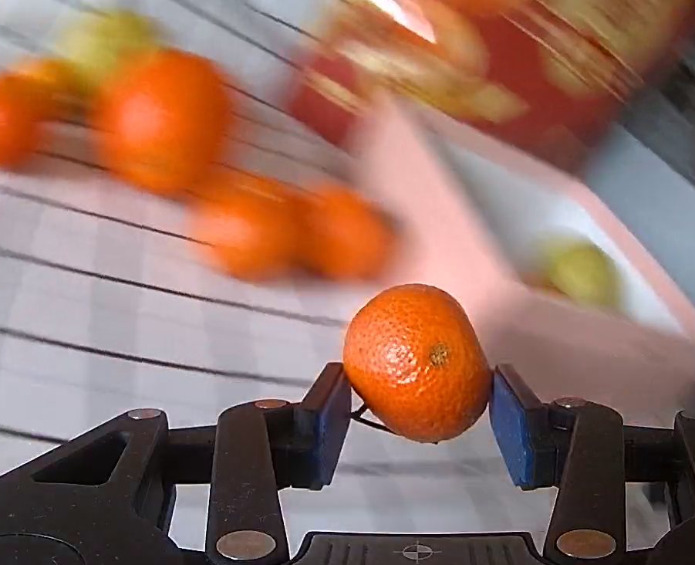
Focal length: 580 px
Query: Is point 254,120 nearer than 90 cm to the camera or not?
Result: Yes
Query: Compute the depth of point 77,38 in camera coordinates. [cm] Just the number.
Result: 25.8
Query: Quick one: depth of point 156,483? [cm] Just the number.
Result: 8.4
